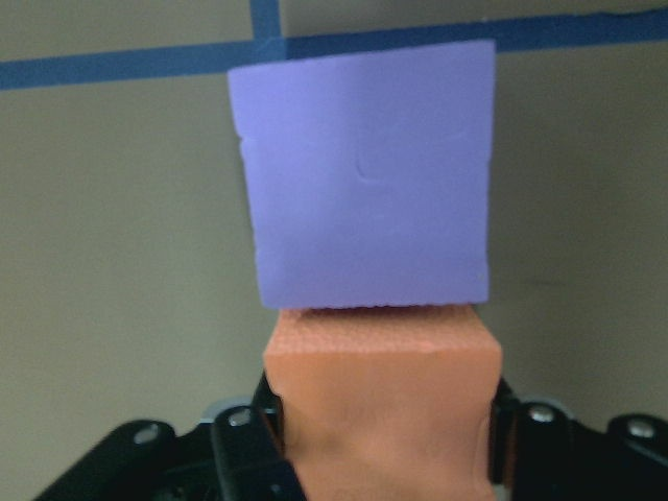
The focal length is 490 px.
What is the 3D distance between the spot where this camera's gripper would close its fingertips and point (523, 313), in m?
0.07

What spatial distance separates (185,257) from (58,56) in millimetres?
85

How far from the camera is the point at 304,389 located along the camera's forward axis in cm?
12.5

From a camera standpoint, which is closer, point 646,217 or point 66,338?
point 646,217

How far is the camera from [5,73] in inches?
7.05

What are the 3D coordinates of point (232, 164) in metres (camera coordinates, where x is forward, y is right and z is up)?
(0.180, -0.041, 0.031)

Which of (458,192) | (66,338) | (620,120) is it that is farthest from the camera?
(66,338)

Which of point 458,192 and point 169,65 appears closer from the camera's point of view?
point 458,192

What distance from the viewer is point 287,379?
12.5 centimetres

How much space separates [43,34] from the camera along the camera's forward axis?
17.2cm

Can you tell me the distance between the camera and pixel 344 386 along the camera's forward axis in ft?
0.41

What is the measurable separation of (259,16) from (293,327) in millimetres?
103

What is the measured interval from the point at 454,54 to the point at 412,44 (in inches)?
2.38

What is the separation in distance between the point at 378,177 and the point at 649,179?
10.7 centimetres

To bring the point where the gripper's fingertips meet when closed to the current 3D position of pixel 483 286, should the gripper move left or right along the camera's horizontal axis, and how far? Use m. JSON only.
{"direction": "right", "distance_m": 0.023}

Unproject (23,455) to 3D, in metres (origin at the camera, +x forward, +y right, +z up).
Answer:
(0.248, -0.163, -0.106)

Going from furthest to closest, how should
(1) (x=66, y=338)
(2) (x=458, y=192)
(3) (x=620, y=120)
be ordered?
(1) (x=66, y=338) > (3) (x=620, y=120) > (2) (x=458, y=192)

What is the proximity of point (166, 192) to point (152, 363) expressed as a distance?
8.0cm

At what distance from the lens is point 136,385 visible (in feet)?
0.73

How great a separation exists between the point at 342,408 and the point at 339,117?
2.89 inches

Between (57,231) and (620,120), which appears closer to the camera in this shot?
(620,120)

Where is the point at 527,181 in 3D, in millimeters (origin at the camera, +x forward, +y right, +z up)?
(168, 64, 23)

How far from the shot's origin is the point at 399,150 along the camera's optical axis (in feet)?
0.36

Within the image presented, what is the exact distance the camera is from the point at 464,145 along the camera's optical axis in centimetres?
10.9

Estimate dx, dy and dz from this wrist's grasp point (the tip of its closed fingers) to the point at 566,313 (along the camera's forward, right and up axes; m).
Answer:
(0.024, 0.073, 0.014)

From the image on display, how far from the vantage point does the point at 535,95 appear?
159 mm

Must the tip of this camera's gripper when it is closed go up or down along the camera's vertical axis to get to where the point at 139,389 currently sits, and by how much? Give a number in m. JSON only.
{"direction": "down", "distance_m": 0.026}
